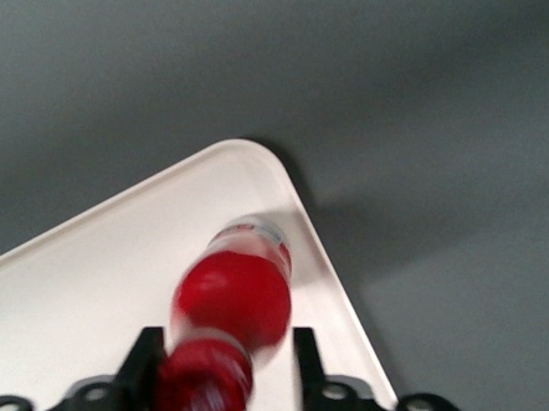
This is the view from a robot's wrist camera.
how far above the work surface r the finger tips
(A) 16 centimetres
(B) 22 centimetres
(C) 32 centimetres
A
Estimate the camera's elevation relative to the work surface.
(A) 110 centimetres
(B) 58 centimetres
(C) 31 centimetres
C
